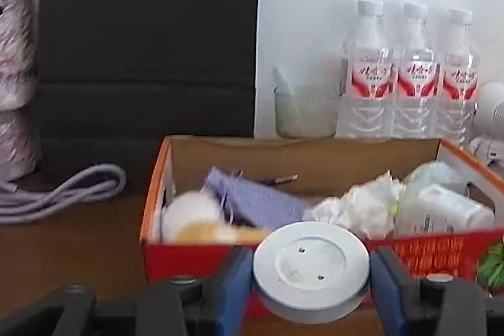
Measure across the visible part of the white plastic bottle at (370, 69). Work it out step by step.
Actual span ~ 6.5 cm
Opposite edges: (342, 68), (393, 71)
Apparent span = sqrt((393 - 342)**2 + (71 - 68)**2) = 51 px
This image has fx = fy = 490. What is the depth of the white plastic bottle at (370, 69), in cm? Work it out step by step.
Depth = focal length * actual span / apparent span = 490 * 6.5 / 51 = 62.5 cm
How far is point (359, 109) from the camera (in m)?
0.618
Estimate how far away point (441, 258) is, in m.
0.364
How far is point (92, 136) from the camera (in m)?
0.522
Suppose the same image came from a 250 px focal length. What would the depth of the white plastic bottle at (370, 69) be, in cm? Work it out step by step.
Depth = focal length * actual span / apparent span = 250 * 6.5 / 51 = 31.9 cm
